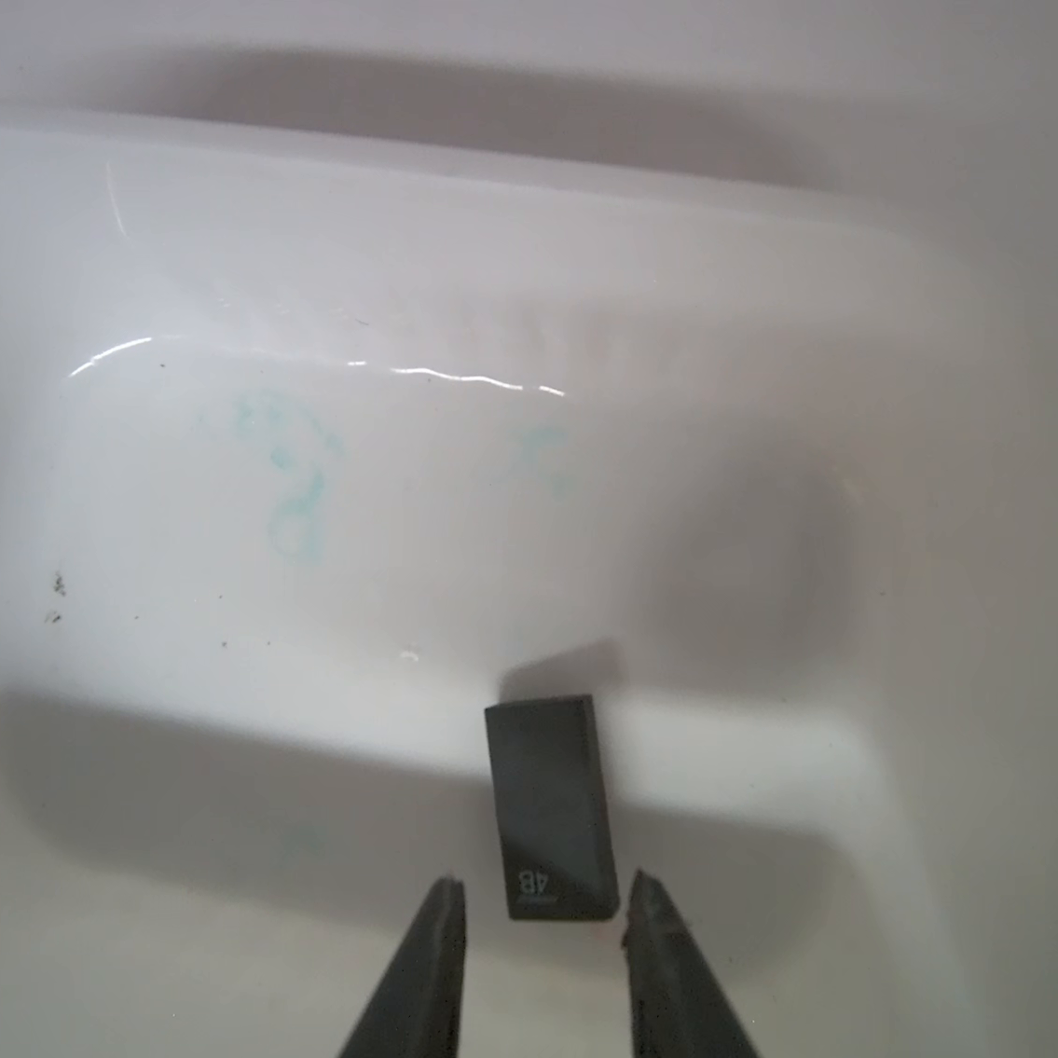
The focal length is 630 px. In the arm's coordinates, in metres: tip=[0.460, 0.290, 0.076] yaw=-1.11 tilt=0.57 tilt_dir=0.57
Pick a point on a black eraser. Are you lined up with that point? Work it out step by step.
Black eraser: at (541, 732)
Where the gripper would land: (559, 818)
Gap right in the image ≈ -0.004 m
Gap up in the image ≈ 0.017 m
Image right, in the arm's axes = (cos(yaw), sin(yaw)) = (cos(-1.11), sin(-1.11)) = (0.445, -0.896)
Image up, in the arm's axes = (-sin(yaw), cos(yaw)) = (0.896, 0.445)
Move = gap right × image right + gap up × image up = -0.004 × (0.445, -0.896) + 0.017 × (0.896, 0.445) = (0.013, 0.011) m
New position = tip + move = (0.460, 0.290) + (0.013, 0.011) = (0.473, 0.301) m
Length of the move = √(0.013² + 0.011²) = 0.017 m
Lined up (within 0.02 m)? 0.017 < 0.02, so yes
